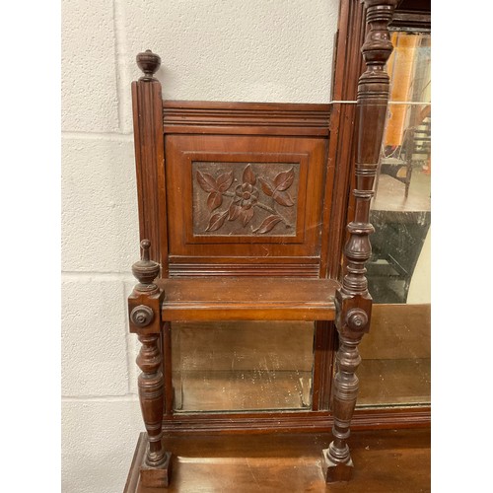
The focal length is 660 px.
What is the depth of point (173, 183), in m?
1.005
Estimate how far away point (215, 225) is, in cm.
102.2
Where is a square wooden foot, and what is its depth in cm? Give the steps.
Position in the image: (156, 472)
Edges: (141, 483), (171, 461)
Size in pixels = √((171 - 141)² + (483 - 461)²) = 37 px
True size ≈ 5.4 cm
Depth = focal length × true size / size in pixels = 660 × 5.4 / 37 = 96.3 cm
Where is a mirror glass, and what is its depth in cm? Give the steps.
Position in the image: (402, 238)
Edges: (393, 403), (411, 34)
Size in pixels = √((411 - 393)² + (403 - 34)²) = 369 px
True size ≈ 58.5 cm
Depth = focal length × true size / size in pixels = 660 × 58.5 / 369 = 104.6 cm
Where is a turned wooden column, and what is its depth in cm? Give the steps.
Position in the image: (150, 366)
Edges: (144, 240), (156, 486)
Size in pixels = √((156 - 144)² + (486 - 240)²) = 246 px
True size ≈ 34.8 cm
Depth = focal length × true size / size in pixels = 660 × 34.8 / 246 = 93.4 cm
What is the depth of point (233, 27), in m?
0.976
